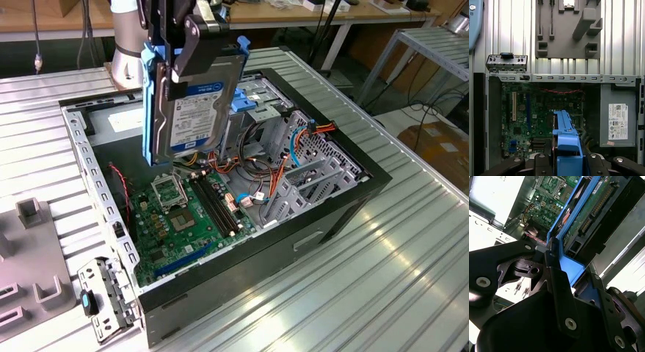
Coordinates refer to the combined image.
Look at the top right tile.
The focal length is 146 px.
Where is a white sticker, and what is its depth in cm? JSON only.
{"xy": [619, 117], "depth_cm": 31.0}
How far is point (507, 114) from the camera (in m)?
0.436
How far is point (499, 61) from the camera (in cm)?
32.4
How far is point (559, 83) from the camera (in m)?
0.302
